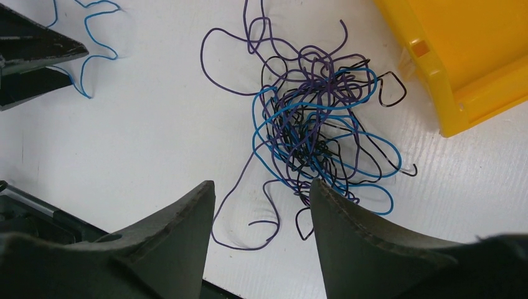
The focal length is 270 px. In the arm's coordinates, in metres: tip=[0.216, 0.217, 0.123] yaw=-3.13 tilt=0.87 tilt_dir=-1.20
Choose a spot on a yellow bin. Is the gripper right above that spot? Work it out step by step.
Yellow bin: pixel (462, 37)
Spot straight below the gripper: (303, 164)
Gap right in the image ≈ 0.114 m
Gap up in the image ≈ 0.099 m
Image right, in the arm's axes = (cos(yaw), sin(yaw)) = (cos(-3.13), sin(-3.13)) = (-1.000, -0.012)
Image up, in the arm's axes = (-sin(yaw), cos(yaw)) = (0.012, -1.000)
Move = gap right × image right + gap up × image up = 0.114 × (-1.000, -0.012) + 0.099 × (0.012, -1.000) = (-0.113, -0.100) m
New position = tip + move = (0.216, 0.217) + (-0.113, -0.100) = (0.103, 0.117) m
Distance to move = √((-0.113)² + (-0.100)²) = 0.151 m
Lined up (within 0.02 m)? 0.151 ≥ 0.02, so no
